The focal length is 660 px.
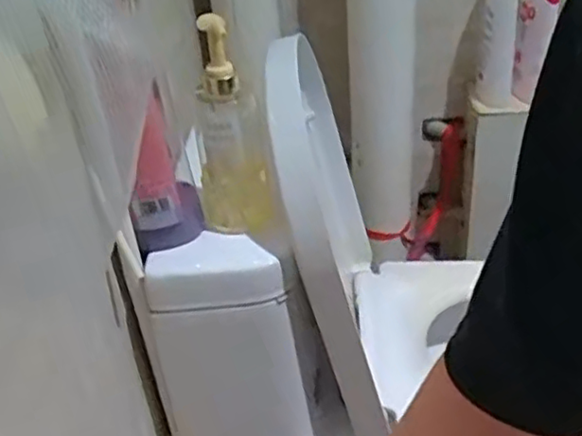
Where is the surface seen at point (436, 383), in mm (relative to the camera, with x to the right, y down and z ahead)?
(75, 85, 343)

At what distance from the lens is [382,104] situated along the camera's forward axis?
1.157 metres

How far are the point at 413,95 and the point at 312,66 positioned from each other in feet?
1.369

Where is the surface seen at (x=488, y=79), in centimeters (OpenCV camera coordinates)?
(32.0, -22.4, 108.8)

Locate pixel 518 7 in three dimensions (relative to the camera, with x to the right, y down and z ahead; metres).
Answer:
(0.354, -0.329, 1.047)

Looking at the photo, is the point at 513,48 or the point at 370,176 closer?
the point at 513,48

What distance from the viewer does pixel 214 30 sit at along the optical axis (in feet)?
1.933

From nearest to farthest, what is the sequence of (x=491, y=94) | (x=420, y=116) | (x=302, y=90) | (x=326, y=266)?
(x=302, y=90) < (x=326, y=266) < (x=491, y=94) < (x=420, y=116)

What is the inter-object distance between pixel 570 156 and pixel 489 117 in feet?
2.767

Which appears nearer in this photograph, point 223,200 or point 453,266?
point 223,200

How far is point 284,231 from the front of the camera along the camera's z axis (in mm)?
753

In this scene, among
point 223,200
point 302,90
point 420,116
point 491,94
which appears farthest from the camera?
point 420,116

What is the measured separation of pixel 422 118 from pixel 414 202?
175mm

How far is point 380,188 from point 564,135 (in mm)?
955

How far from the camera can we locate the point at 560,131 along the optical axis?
11.51 inches

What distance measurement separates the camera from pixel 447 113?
1228mm

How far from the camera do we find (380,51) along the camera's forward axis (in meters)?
1.099

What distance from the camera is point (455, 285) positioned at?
106.2cm

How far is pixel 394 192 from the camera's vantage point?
1.269m

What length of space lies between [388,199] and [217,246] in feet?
2.089

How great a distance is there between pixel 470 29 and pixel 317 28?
0.946 feet

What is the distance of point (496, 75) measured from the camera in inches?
42.89
